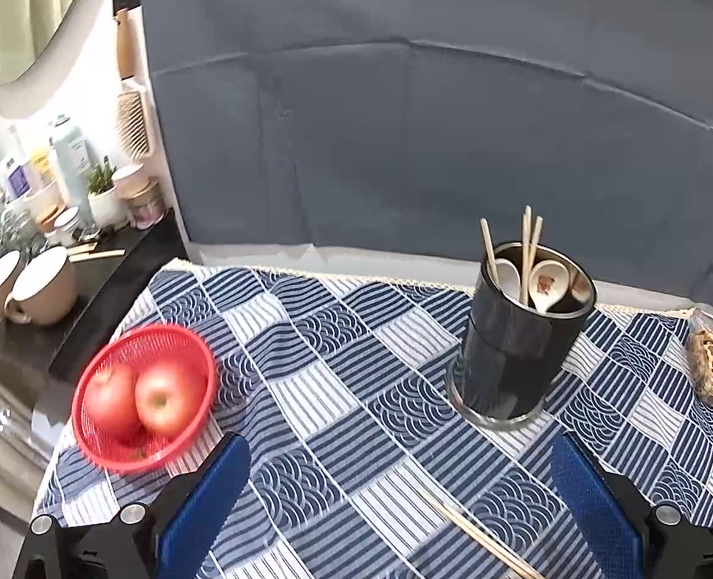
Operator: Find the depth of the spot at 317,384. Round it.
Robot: The camera is 0.40 meters from the spot at 317,384.
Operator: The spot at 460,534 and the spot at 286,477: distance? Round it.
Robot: It comes to 0.17 meters.
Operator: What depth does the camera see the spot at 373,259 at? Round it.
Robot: Looks like 0.57 meters.
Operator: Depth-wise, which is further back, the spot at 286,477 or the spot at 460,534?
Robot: The spot at 286,477, I'd say.
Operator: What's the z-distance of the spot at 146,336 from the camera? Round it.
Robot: Around 0.39 meters.
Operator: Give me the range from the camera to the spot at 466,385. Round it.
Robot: Roughly 0.35 meters from the viewpoint.
